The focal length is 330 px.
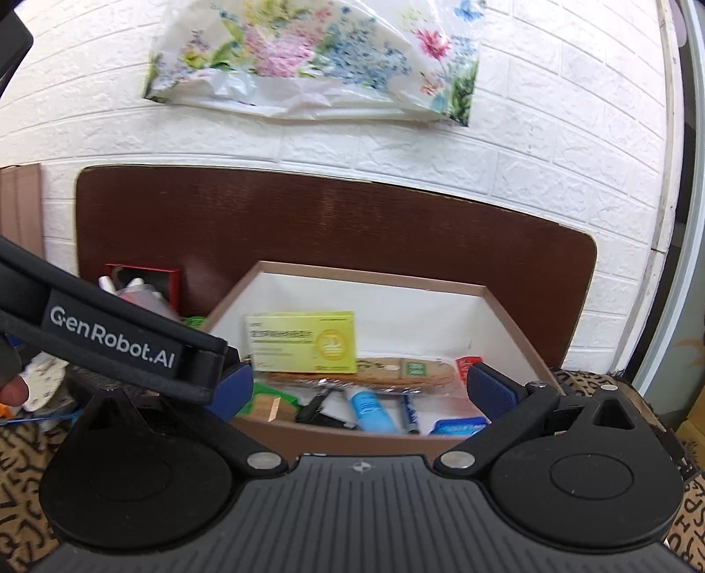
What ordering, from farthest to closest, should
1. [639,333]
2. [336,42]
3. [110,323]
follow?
[639,333] → [336,42] → [110,323]

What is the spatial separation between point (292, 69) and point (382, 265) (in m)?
0.277

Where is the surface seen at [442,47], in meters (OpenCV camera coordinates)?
(0.098, -0.297, 0.320)

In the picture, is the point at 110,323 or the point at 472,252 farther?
the point at 472,252

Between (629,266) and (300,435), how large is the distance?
63.2 cm

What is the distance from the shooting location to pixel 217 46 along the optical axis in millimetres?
316

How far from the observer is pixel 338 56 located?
33.1cm

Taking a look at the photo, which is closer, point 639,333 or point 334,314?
point 334,314

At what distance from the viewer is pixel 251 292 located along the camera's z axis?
1.221 feet

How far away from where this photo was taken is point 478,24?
0.310 metres

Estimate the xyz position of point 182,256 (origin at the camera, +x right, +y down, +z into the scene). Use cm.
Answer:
(-25.7, -4.5, 41.8)

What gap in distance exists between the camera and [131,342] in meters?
0.066

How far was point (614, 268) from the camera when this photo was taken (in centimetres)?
47.4

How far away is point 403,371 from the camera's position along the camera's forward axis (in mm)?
360

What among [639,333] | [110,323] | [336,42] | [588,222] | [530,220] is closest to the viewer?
[110,323]

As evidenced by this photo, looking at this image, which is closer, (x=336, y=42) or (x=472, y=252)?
(x=336, y=42)

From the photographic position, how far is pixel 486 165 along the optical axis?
1.368 ft

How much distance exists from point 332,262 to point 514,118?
335 millimetres

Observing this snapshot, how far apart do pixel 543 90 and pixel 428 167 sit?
23.3 centimetres

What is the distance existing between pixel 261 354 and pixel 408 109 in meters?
0.337

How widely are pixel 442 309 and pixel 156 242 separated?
0.419 metres

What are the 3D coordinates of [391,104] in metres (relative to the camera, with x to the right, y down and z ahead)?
(0.036, -0.227, 0.363)

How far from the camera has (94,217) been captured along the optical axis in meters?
0.395
